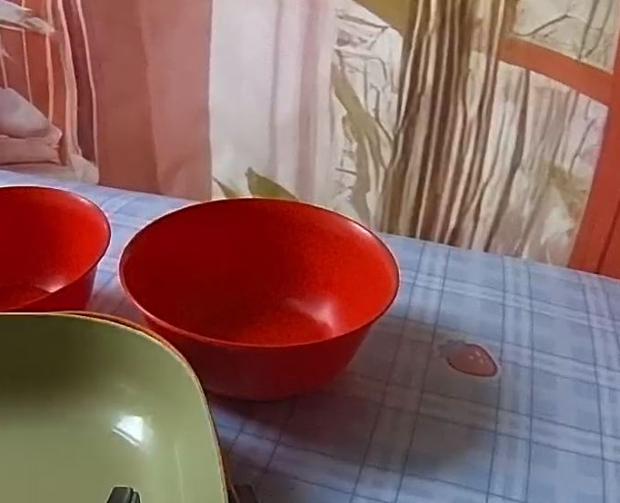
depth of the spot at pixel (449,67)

Roughly 45 cm.

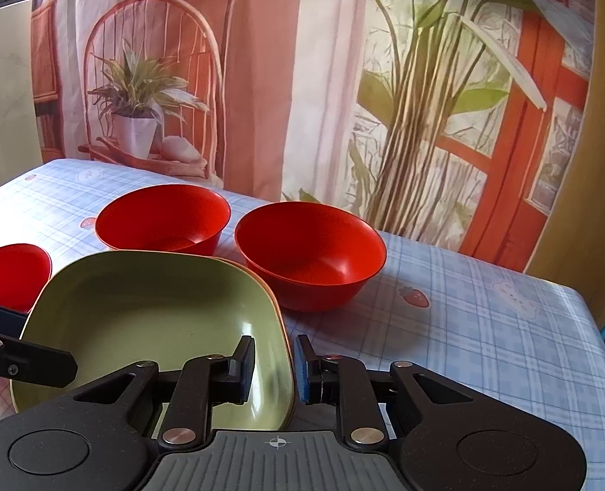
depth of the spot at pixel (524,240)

Roughly 37 cm.

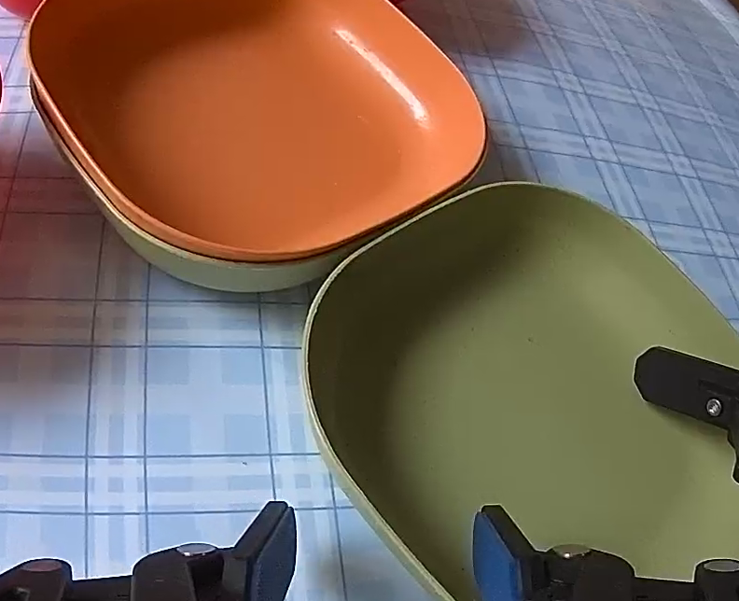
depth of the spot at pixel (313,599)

Roughly 15 cm.

